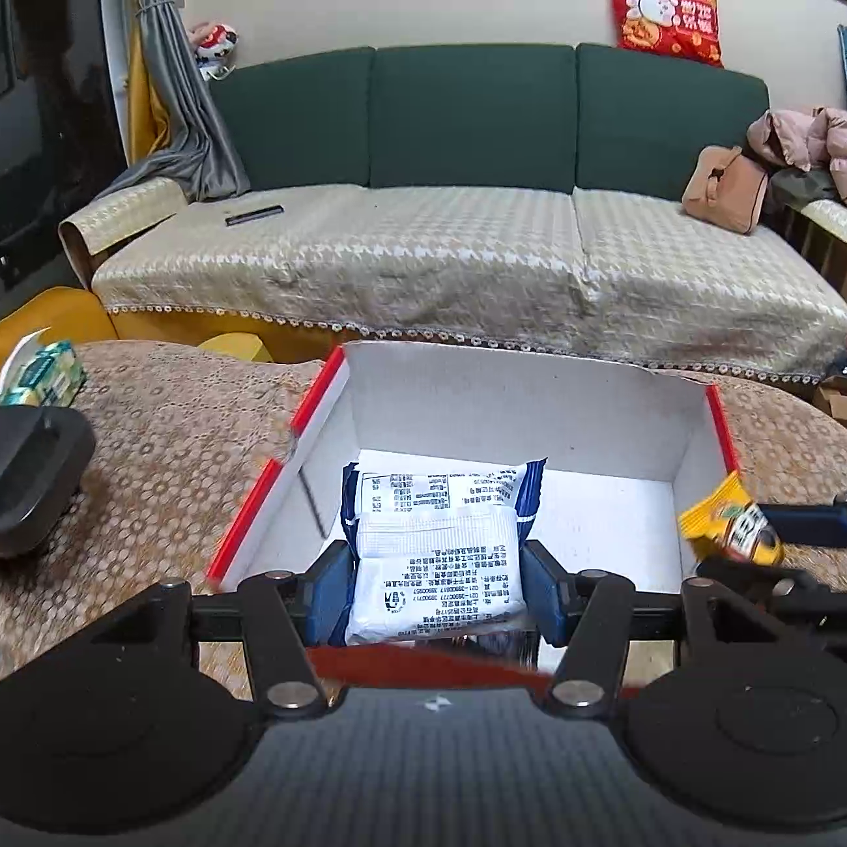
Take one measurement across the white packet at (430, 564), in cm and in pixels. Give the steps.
Real span ~ 3.9 cm
Edges: (426, 511), (436, 636)
Apparent span = sqrt((436 - 426)**2 + (636 - 511)**2) = 125 px
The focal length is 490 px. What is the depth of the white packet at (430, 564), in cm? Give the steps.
Distance = focal length * real span / apparent span = 490 * 3.9 / 125 = 15.3 cm
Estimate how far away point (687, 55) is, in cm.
98.5
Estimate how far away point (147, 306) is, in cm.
109.8
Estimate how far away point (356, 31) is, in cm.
119.6
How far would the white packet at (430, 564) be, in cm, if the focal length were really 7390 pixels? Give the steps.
Distance = focal length * real span / apparent span = 7390 * 3.9 / 125 = 230.6 cm
